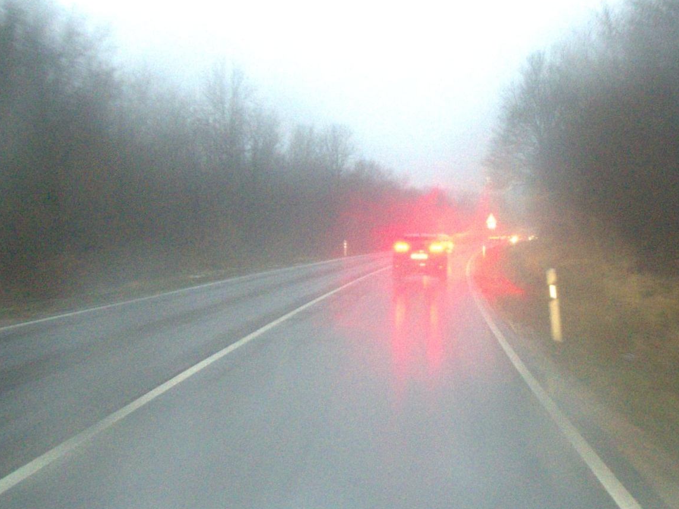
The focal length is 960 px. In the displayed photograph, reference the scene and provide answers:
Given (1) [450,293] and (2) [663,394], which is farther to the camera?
(1) [450,293]

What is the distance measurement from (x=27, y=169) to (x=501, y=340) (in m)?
25.9

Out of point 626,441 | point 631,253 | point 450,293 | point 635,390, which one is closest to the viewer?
point 626,441

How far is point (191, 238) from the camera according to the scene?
53838 mm

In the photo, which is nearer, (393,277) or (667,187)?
(667,187)

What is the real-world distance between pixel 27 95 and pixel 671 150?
23.3 meters

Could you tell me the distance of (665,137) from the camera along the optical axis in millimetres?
25276

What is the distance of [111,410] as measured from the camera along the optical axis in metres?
7.87

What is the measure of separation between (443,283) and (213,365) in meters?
18.8

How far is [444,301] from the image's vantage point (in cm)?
2961

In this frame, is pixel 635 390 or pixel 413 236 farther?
pixel 413 236

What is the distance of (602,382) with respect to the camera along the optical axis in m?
10.3

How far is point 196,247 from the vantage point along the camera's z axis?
2104 inches

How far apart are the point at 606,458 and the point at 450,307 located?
2293cm

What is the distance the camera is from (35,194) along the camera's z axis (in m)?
35.9

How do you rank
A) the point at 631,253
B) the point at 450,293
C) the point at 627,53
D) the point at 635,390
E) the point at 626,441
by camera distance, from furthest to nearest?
the point at 450,293 → the point at 631,253 → the point at 627,53 → the point at 635,390 → the point at 626,441

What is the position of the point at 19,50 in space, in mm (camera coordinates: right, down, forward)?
(-10585, -6463, 32599)

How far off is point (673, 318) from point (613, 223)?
631 inches

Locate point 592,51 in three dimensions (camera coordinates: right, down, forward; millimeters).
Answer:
(8211, -6307, 30518)

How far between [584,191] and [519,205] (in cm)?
4222

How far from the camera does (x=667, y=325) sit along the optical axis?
55.4ft

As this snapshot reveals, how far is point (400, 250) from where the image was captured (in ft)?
97.7

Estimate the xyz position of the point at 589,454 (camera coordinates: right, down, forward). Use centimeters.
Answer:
(179, 136, 678)
